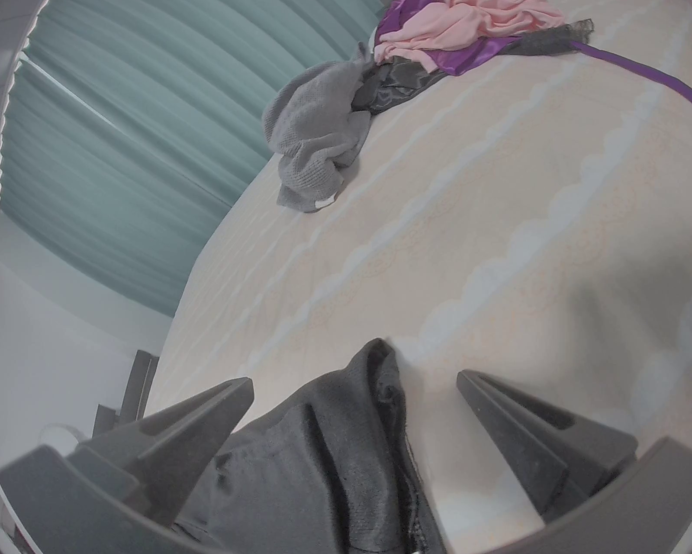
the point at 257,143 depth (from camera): 1157 mm
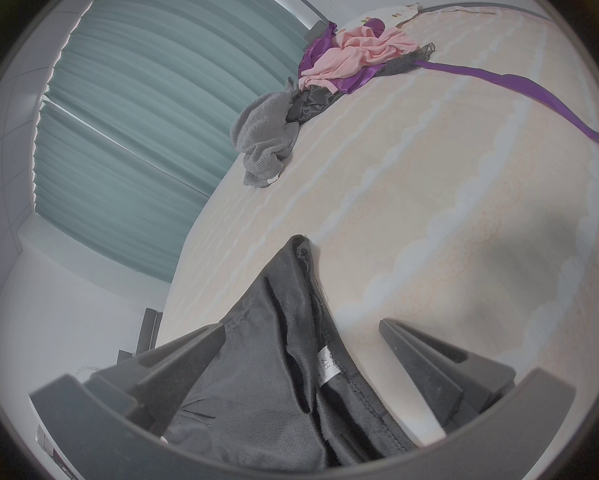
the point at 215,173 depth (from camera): 1355 mm
